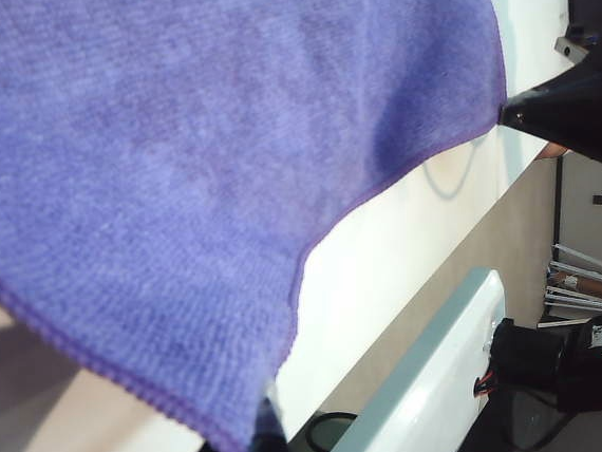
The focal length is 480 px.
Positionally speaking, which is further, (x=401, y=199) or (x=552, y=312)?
(x=552, y=312)

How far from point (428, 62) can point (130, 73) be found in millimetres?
166

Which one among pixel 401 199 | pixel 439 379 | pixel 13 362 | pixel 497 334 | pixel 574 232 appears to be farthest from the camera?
pixel 574 232

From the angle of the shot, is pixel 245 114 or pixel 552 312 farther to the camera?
pixel 552 312

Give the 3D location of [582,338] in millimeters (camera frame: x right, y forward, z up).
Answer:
(260, 447, -104)

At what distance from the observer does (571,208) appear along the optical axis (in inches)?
182.63

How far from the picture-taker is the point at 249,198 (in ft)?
0.555

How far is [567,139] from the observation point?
0.867 ft

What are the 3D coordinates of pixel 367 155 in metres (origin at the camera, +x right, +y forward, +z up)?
(0.031, 0.229, 0.034)

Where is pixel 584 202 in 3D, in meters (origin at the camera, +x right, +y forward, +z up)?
(2.665, 4.553, 0.224)

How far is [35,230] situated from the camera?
0.348 ft

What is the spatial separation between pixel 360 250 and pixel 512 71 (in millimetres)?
286

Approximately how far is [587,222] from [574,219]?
11.7cm

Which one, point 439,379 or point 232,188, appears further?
point 439,379

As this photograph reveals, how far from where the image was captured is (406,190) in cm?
29.7

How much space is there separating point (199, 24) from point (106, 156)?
0.052m

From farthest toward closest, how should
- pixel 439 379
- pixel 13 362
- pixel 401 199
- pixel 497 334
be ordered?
1. pixel 497 334
2. pixel 439 379
3. pixel 401 199
4. pixel 13 362

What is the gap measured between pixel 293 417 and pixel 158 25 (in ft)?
0.574

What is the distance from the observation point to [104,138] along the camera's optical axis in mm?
124

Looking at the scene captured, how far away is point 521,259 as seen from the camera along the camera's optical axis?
3.587 metres

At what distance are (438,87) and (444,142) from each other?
0.028 metres

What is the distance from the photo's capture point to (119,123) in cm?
12.9

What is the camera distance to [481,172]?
0.407 m
